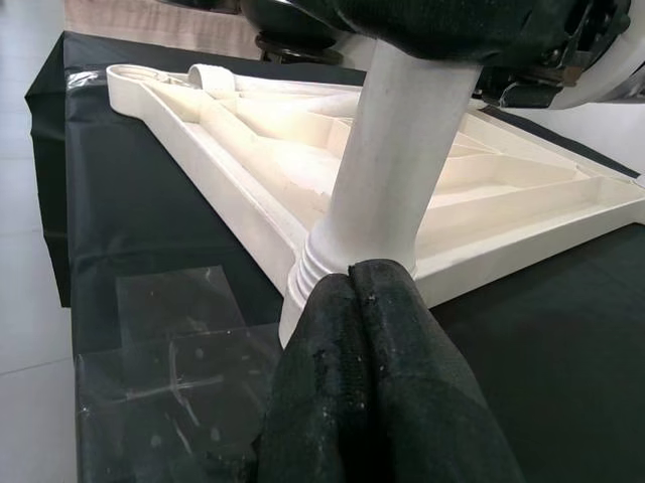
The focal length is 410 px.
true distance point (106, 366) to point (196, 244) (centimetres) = 8.6
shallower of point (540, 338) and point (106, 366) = point (106, 366)
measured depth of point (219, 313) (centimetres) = 18.5
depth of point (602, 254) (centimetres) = 33.5
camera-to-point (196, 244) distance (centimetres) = 22.2
